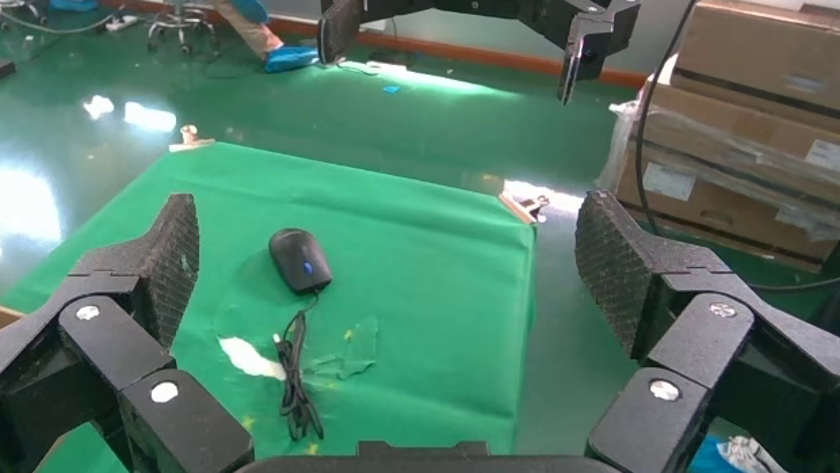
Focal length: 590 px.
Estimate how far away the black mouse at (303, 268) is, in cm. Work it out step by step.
True span ≈ 8.8 cm
Edge pixels: (284, 229), (316, 293)
Span in pixels = √((316 - 284)² + (293 - 229)²) = 72 px
Depth = focal length · true span / span in pixels = 590 · 8.8 / 72 = 72.1 cm
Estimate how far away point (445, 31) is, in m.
2.911
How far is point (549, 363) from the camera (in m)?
1.390
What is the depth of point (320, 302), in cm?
67.8
